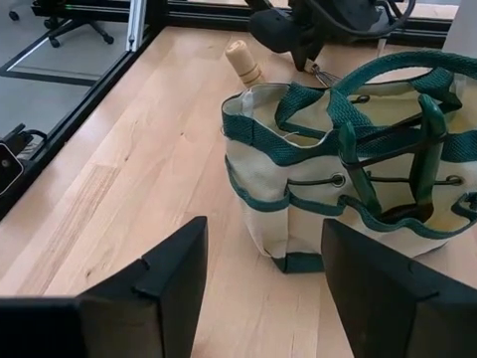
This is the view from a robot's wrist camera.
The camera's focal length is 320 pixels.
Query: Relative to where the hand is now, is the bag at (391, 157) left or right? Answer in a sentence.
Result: Relative to the gripper, the bag at (391, 157) is on the right.
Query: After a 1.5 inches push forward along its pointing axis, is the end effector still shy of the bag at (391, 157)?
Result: Yes.
